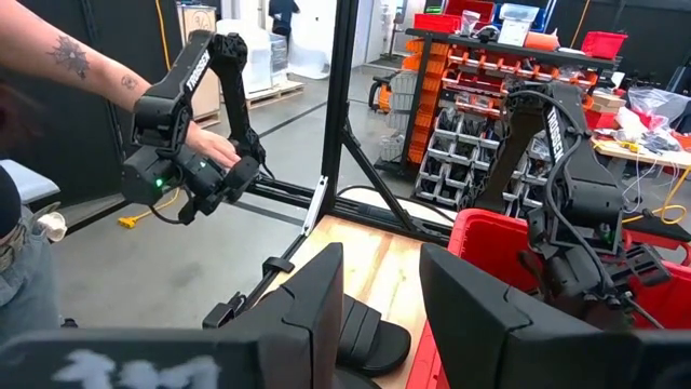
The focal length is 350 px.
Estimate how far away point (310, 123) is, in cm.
377.2
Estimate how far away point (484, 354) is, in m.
0.066
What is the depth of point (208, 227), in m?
2.021
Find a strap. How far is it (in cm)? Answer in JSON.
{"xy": [361, 319], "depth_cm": 56.3}
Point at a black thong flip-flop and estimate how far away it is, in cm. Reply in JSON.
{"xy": [375, 340], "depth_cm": 55.6}
